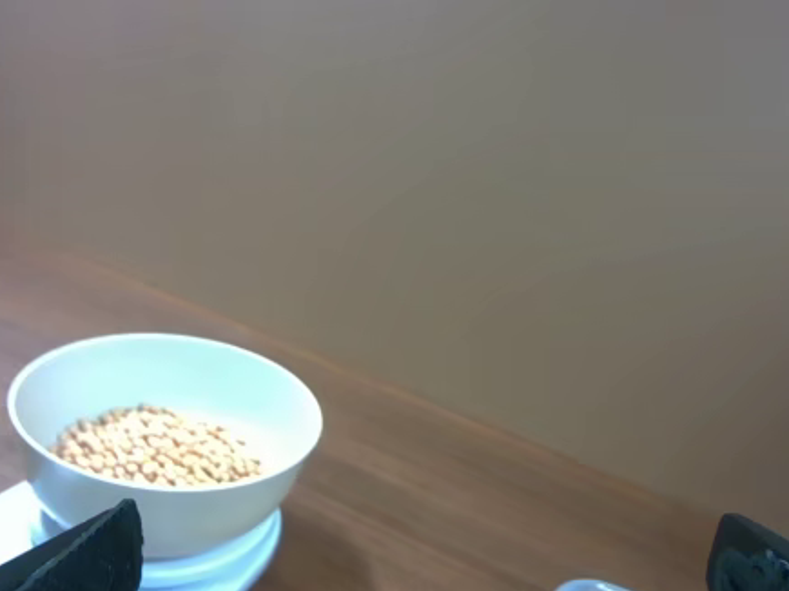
The off-center distance of the scale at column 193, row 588 from the gripper centerline is 12.9 cm to the left.
Compared with the fingertips, the bowl at column 182, row 372 sits off to the side by 17.4 cm to the left.
The TCP, moving up or down in the tool frame to center on the scale, needs to go 19.2 cm down.
Counting only the direction the gripper points, the scale is ahead of the jaw tips by 15.7 cm.
